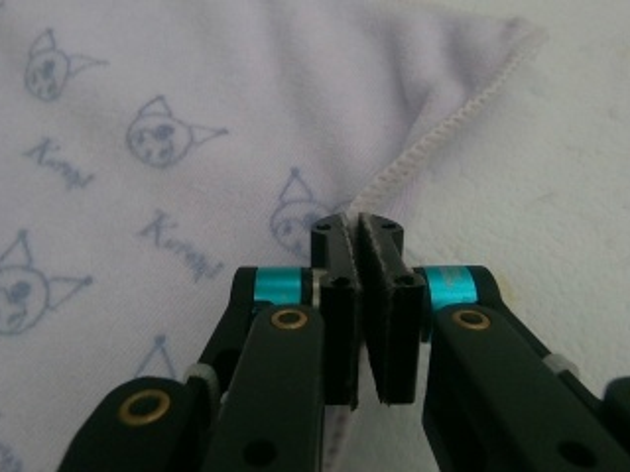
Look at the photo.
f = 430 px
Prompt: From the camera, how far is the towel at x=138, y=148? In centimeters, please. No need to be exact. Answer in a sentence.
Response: The distance between the lens and the towel at x=138, y=148 is 14 centimeters.

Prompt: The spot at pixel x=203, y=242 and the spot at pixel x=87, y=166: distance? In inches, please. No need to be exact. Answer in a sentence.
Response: The spot at pixel x=87, y=166 lies at a distance from the spot at pixel x=203, y=242 of about 2 inches.

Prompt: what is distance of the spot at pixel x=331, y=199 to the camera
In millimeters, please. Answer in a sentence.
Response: The camera sees the spot at pixel x=331, y=199 at a depth of 125 millimeters.

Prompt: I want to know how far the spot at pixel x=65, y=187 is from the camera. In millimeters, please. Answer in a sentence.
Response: The spot at pixel x=65, y=187 sits 129 millimeters from the camera.

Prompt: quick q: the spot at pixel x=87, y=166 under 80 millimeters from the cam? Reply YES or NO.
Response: NO

